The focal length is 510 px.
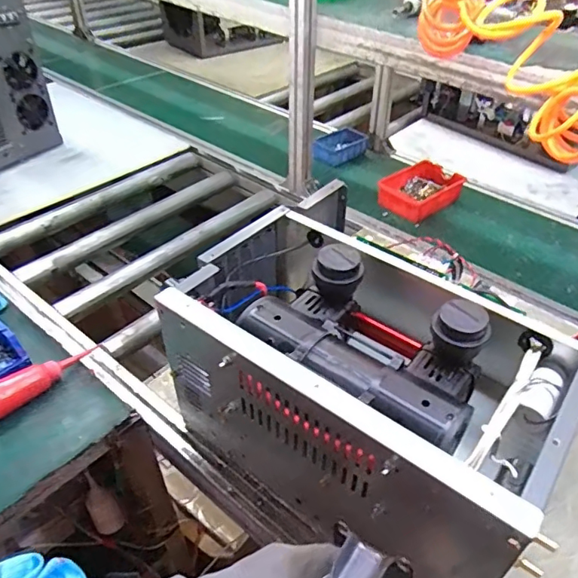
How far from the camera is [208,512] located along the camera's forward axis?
1.114 m

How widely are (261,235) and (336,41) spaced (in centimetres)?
50.7

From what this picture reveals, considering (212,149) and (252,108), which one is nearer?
(212,149)

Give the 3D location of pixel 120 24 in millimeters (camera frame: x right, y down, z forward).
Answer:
(-707, -1122, 2234)

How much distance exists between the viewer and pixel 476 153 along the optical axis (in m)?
1.461

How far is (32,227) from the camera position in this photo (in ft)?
3.904

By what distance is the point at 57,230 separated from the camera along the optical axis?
4.059 feet

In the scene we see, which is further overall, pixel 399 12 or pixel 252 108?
pixel 252 108

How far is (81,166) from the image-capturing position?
4.573 feet

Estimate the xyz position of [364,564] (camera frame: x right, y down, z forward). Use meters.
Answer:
(0.058, 0.208, 0.378)

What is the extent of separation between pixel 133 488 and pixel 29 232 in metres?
0.613

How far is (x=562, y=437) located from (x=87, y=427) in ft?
2.009

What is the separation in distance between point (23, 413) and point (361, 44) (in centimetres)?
86.9

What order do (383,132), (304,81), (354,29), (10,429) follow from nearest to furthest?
(10,429) → (354,29) → (304,81) → (383,132)

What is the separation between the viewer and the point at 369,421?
0.486 metres

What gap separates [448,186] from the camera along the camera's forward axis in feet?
3.873

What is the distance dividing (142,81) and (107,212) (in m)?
0.721

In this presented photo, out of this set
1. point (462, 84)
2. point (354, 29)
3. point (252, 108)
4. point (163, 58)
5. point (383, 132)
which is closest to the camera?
point (462, 84)

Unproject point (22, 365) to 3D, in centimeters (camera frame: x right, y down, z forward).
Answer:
(-39.6, 11.6, 79.7)

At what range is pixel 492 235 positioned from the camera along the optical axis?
113.9cm

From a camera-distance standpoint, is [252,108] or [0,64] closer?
[0,64]

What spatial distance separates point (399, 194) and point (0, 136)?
972 millimetres

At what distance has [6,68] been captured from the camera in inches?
47.51
